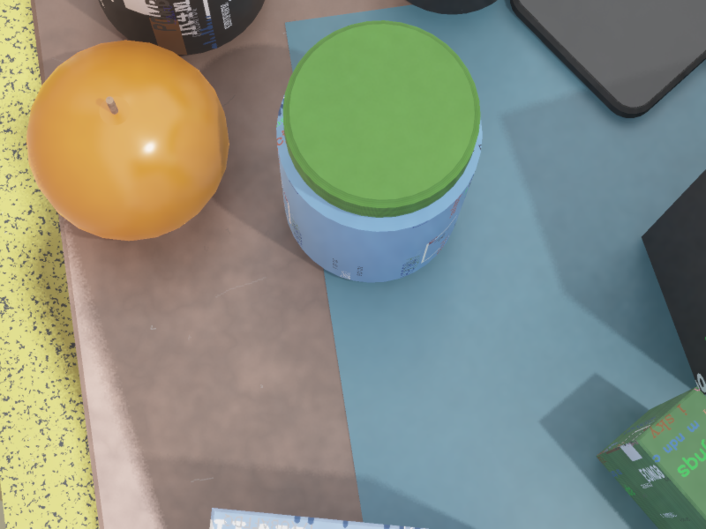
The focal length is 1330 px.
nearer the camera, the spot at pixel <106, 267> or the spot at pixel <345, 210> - the spot at pixel <345, 210>
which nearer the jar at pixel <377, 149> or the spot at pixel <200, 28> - the jar at pixel <377, 149>
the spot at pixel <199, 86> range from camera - 0.451 m
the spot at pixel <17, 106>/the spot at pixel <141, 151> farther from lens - the spot at pixel <17, 106>
